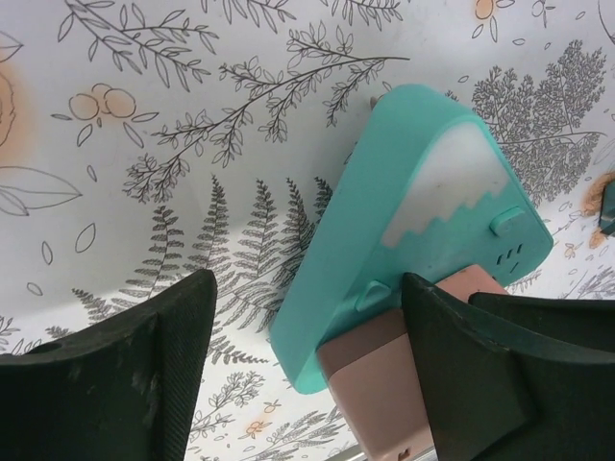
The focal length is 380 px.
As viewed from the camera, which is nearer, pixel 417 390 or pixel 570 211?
pixel 417 390

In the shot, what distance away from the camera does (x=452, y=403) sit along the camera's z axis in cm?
9.5

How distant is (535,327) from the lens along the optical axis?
0.132m

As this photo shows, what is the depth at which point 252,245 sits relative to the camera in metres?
0.163

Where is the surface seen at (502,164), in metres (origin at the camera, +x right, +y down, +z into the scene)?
(0.073, -0.024, 0.137)

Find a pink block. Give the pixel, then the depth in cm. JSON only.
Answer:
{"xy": [370, 383], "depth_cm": 13.4}

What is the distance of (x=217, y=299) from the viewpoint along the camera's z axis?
0.168 m

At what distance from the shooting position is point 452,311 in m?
0.098

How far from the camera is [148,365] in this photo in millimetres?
89

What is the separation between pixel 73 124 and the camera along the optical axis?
0.120 metres

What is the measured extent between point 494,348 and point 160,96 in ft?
0.399

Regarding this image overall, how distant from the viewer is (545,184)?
0.222m

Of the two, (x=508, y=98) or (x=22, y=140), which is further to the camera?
(x=508, y=98)

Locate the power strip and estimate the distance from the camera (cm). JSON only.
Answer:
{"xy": [423, 222], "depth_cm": 13.7}

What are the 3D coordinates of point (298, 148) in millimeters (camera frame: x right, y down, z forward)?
(-2, -34, 153)

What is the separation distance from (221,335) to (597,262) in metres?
0.284

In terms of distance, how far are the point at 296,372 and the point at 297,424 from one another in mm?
91

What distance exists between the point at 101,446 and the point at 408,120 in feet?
0.389
